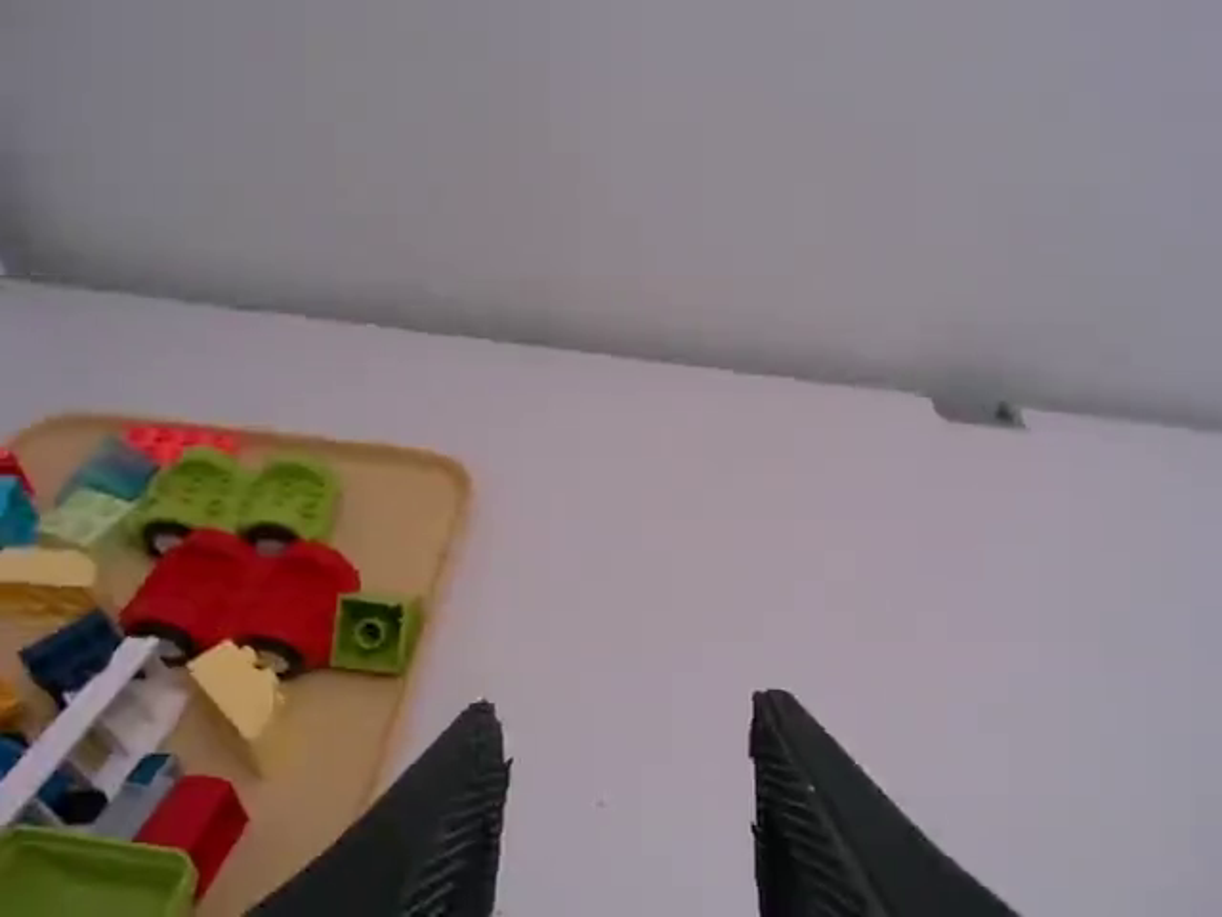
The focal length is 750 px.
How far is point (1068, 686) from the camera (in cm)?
38.4
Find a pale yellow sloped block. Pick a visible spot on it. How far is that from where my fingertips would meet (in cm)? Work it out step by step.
Where the fingertips would meet: at (631, 736), depth ≈ 9.5 cm
Pale yellow sloped block: at (237, 690), depth ≈ 30.0 cm
Forward = object depth - fingertip depth = 30.0 - 9.5 = 20.5 cm
Right of the fingertips ≈ -15.8 cm
Down from the fingertips ≈ 5.7 cm
Total distance = sqrt(forward^2 + right^2 + down^2) = sqrt(20.5^2 + (-15.8)^2 + 5.7^2) = 26.5 cm
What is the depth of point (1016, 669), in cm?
38.9
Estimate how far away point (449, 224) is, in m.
0.54
